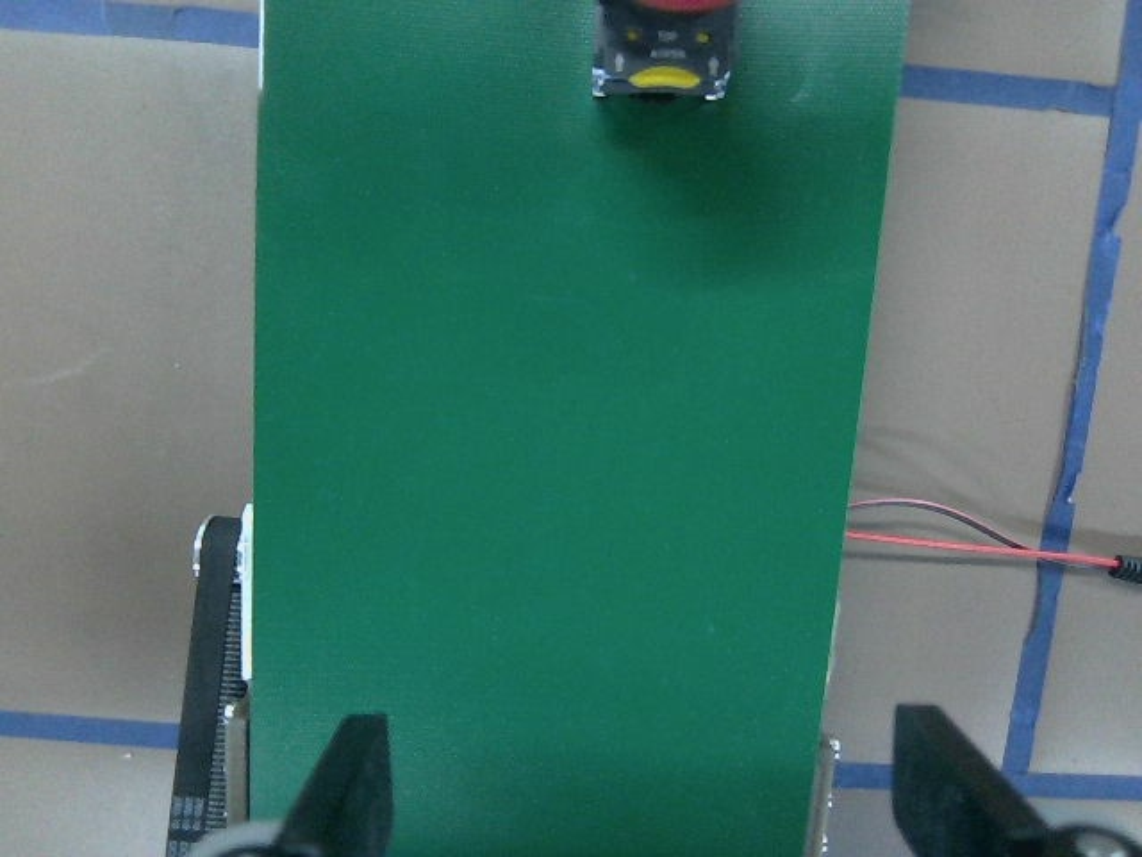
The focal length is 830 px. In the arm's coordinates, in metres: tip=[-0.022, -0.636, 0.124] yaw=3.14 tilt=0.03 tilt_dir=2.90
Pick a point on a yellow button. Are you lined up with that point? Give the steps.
Yellow button: at (664, 75)
Where the gripper would land: (614, 626)
Gap right in the picture ≈ 0.011 m
Gap up in the picture ≈ 0.129 m
Picture right, in the arm's axes = (cos(yaw), sin(yaw)) = (cos(3.14), sin(3.14)) = (-1.000, 0.002)
Picture up, in the arm's axes = (-sin(yaw), cos(yaw)) = (-0.002, -1.000)
Move = gap right × picture right + gap up × picture up = 0.011 × (-1.000, 0.002) + 0.129 × (-0.002, -1.000) = (-0.011, -0.129) m
Target = tip + move = (-0.022, -0.636) + (-0.011, -0.129) = (-0.033, -0.765) m
Distance to move = √((-0.011)² + (-0.129)²) = 0.129 m
Lined up (within 0.02 m)? 0.129 ≥ 0.02, so no
